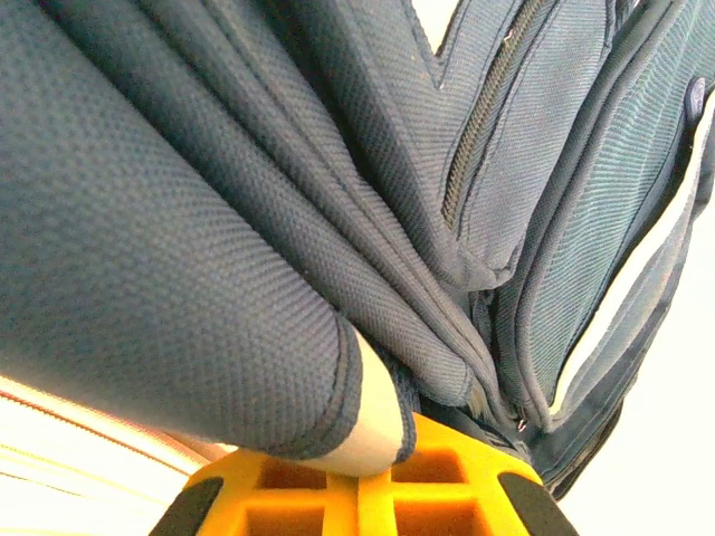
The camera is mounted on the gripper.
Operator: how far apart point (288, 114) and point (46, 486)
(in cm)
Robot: ~14.1 cm
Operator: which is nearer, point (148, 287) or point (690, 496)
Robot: point (148, 287)
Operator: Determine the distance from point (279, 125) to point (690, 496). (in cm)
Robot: ~78.2 cm
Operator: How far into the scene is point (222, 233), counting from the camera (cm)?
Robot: ~5.3 cm
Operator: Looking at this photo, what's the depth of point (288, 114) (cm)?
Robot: ~6.5 cm
